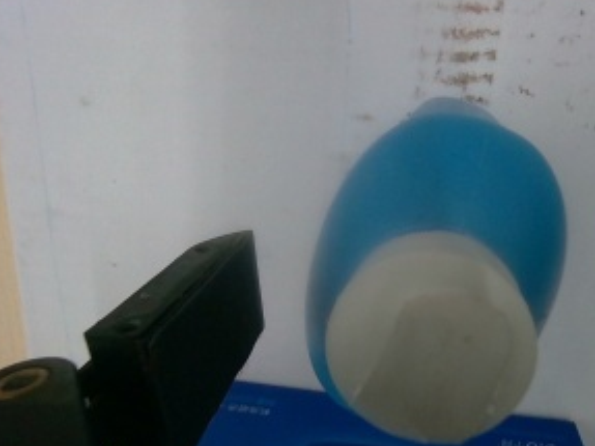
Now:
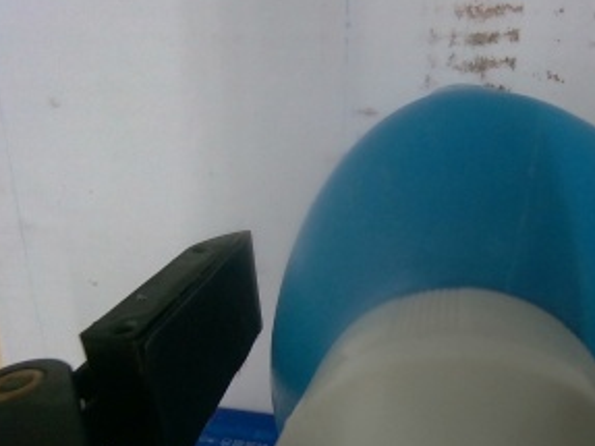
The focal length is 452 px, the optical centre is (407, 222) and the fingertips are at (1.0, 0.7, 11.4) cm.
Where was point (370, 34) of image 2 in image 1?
[368, 50]
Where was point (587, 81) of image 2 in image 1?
[553, 96]
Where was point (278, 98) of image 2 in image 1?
[286, 103]
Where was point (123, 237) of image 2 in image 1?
[143, 223]
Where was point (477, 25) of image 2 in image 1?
[461, 46]
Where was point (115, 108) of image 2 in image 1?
[138, 108]
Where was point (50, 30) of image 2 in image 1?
[82, 36]
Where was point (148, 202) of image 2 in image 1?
[166, 192]
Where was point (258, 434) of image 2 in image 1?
[261, 401]
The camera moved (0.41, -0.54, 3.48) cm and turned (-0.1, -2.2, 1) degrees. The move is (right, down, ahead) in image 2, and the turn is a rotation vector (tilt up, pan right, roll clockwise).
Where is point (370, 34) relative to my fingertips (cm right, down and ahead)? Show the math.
In image 1: (368, 50)
Lens distortion: small
Corrected for the turn = (368, 50) rotated by (0.1, 2.2, -1) degrees = (382, 50)
Parallax in y = 50 − 34 = 16 px
Pixels from centre = 50 − 222 = -172 px
Depth = (focal length × move down − pixels from centre × move ahead) / parallax = (452 × (-0.54) − (-172) × 3.48) / 16 = (-244.08 − (-598.56)) / 16 = 354.48 / 16 = 22.2 cm
Right of the camera = (x − centre x) × depth / focal length = (370 − 407) × 22.2 / 452 = -1.8 cm
Down from the camera = (y − centre y) × depth / focal length = (34 − 222) × 22.2 / 452 = -9.2 cm
Offset = (right, down, depth) − fingertips = (-1.8, -9.2, 22.2) − (1.0, 0.7, 11.4) = (-2.8, -9.9, 10.8) cm
Between the fingers? no
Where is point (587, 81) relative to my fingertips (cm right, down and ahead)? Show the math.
In image 1: (553, 96)
Lens distortion: small
Corrected for the turn = (553, 96) rotated by (0.1, 2.2, -1) degrees = (570, 91)
Parallax in x = 570 − 587 = -17 px
Pixels from centre = 570 − 407 = 163 px
Depth = (focal length × move right − pixels from centre × move ahead) / parallax = (452 × 0.41 − 163 × 3.48) / (-17) = (185.32 − 567.24) / (-17) = -381.92 / (-17) = 22.5 cm
Right of the camera ≈ 9.1 cm
Down from the camera ≈ -7.1 cm
Offset = (right, down, depth) − fingertips = (9.1, -7.1, 22.5) − (1.0, 0.7, 11.4) = (8.1, -7.8, 11.1) cm
Between the fingers? no
